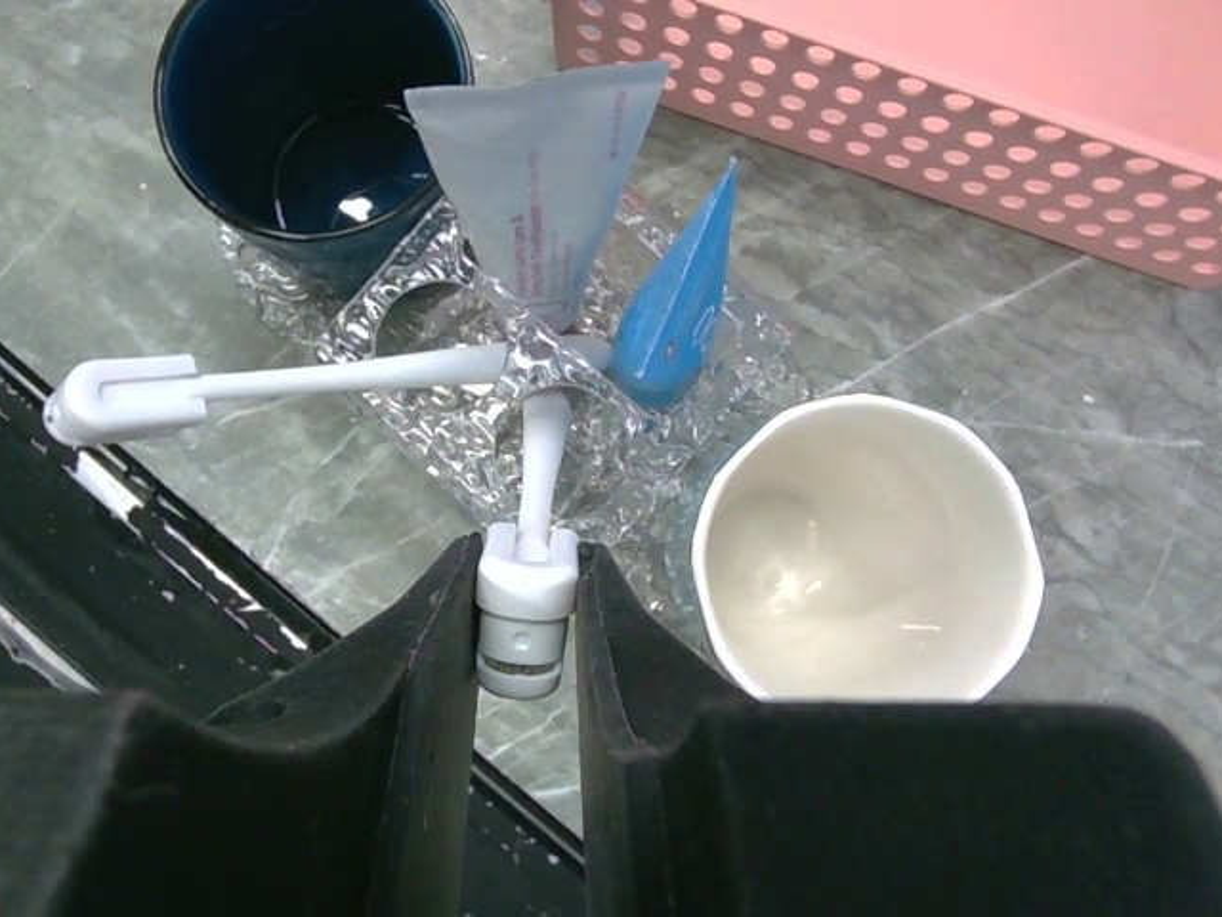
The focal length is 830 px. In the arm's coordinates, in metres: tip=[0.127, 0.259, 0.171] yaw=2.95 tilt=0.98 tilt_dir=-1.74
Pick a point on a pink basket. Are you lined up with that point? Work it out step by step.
Pink basket: pixel (1217, 176)
Going straight down, the gripper lands at: (529, 558)
Error right in the image ≈ 0.193 m
Error up in the image ≈ 0.109 m
Image right, in the arm's axes = (cos(yaw), sin(yaw)) = (cos(2.95), sin(2.95)) = (-0.982, 0.190)
Image up, in the arm's axes = (-sin(yaw), cos(yaw)) = (-0.190, -0.982)
Move = error right · image right + error up · image up = 0.193 · (-0.982, 0.190) + 0.109 · (-0.190, -0.982) = (-0.210, -0.070) m
New position = tip + move = (0.127, 0.259) + (-0.210, -0.070) = (-0.083, 0.189) m
Length of the move = √((-0.210)² + (-0.070)²) = 0.221 m
Lined up (within 0.02 m)? 0.221 ≥ 0.02, so no
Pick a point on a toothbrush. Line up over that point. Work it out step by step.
Toothbrush: pixel (144, 396)
Going straight down, the gripper lands at: (529, 558)
Error right in the image ≈ -0.085 m
Error up in the image ≈ 0.034 m
Image right, in the arm's axes = (cos(yaw), sin(yaw)) = (cos(2.95), sin(2.95)) = (-0.982, 0.190)
Image up, in the arm's axes = (-sin(yaw), cos(yaw)) = (-0.190, -0.982)
Move = error right · image right + error up · image up = -0.085 · (-0.982, 0.190) + 0.034 · (-0.190, -0.982) = (0.077, -0.050) m
New position = tip + move = (0.127, 0.259) + (0.077, -0.050) = (0.204, 0.209) m
Length of the move = √(0.077² + (-0.050)²) = 0.092 m
Already lined up (within 0.02 m)? 0.092 ≥ 0.02, so no
